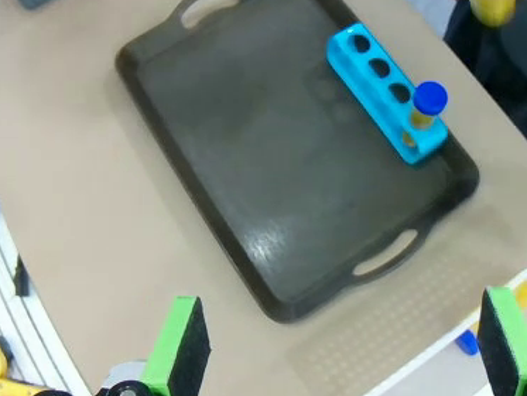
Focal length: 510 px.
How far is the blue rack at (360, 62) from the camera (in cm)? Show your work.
Physical span ≈ 17.1 cm
Edges: (339, 33), (431, 151)
Apparent span = √((431 - 339)² + (151 - 33)²) = 150 px
Depth = focal length × physical span / apparent span = 510 × 17.1 / 150 = 58.1 cm
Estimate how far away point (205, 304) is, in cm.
52.9
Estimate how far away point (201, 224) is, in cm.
55.7
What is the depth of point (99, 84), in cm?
60.4
